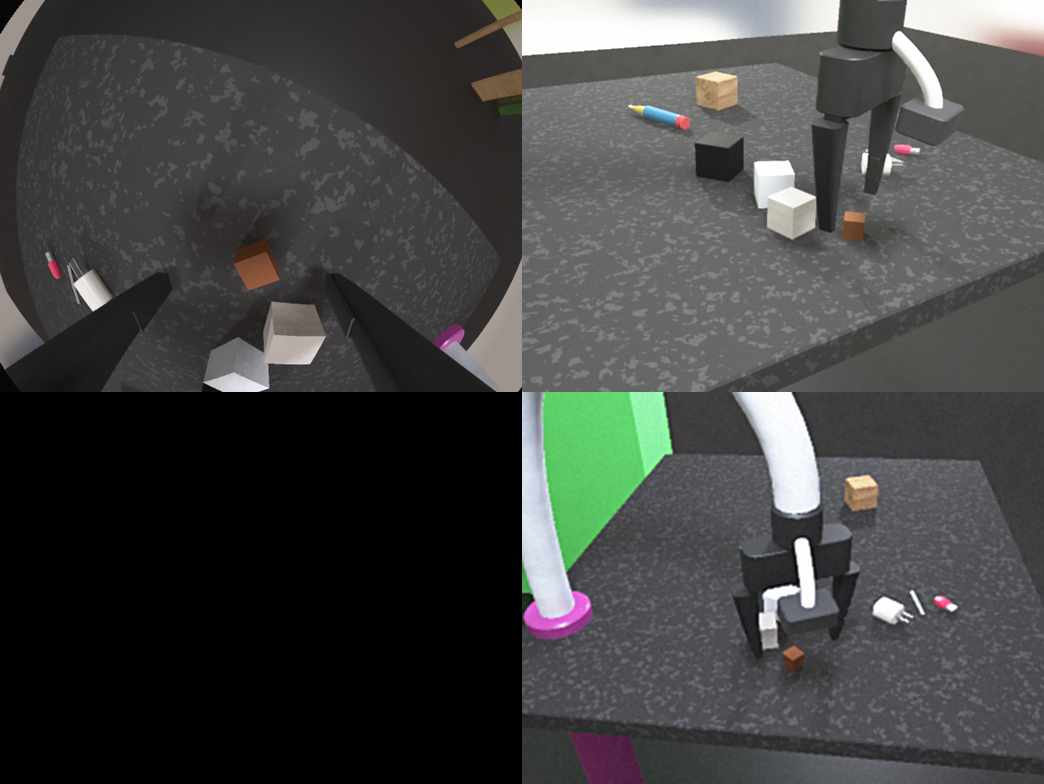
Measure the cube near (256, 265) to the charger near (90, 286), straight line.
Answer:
Roughly 15.2cm.
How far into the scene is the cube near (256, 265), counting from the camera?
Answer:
I'd estimate 10.3cm.
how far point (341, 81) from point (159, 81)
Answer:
approx 89.6cm
